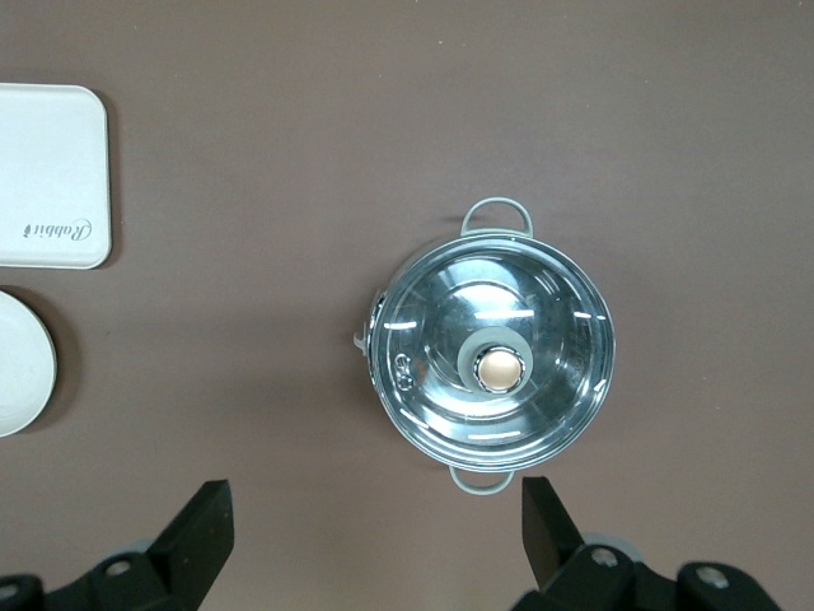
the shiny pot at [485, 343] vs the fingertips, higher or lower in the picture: higher
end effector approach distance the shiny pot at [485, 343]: 28.3 cm
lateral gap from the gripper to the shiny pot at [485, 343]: right: 8.1 cm
